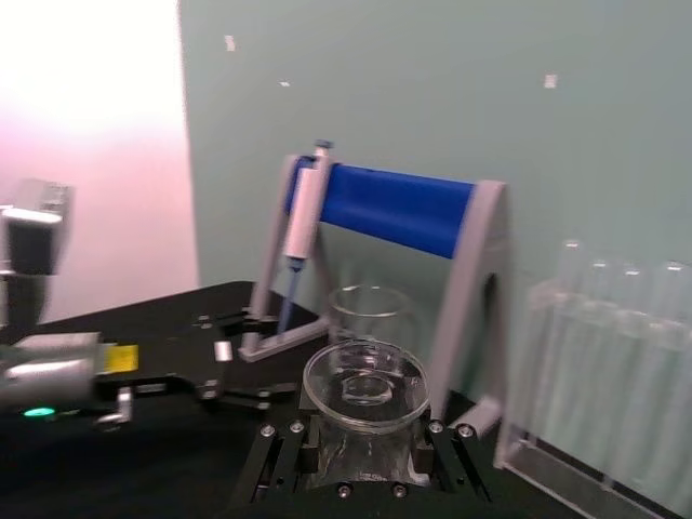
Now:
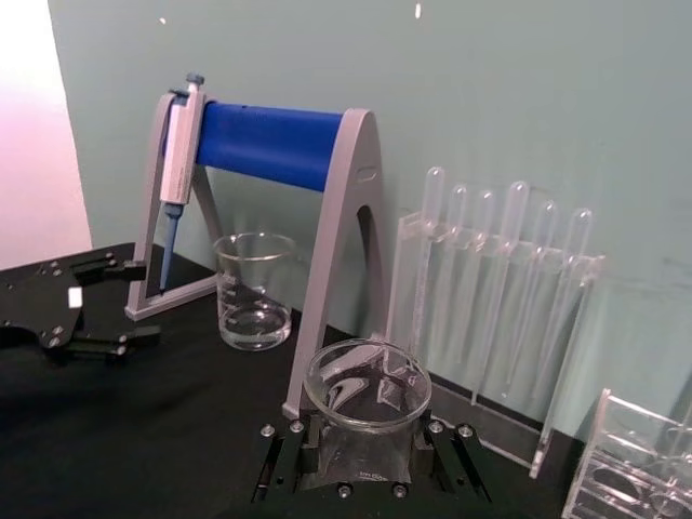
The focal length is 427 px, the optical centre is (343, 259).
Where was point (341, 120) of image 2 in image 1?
[472, 190]
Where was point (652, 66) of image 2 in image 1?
out of view
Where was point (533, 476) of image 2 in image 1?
out of view
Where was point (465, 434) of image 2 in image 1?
on the gripper
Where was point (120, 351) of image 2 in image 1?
[263, 406]
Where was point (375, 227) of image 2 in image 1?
[500, 293]
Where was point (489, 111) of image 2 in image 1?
[630, 182]
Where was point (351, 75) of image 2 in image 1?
[474, 140]
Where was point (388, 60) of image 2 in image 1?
[516, 127]
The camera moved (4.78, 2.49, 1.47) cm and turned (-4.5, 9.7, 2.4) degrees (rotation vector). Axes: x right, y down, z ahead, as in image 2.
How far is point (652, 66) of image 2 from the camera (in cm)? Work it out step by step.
Match in image 1: out of view, so can't triangulate
Estimated depth ≈ 28.8 cm
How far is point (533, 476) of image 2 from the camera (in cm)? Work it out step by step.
Match in image 1: out of view, so can't triangulate
Estimated depth ≈ 34.4 cm
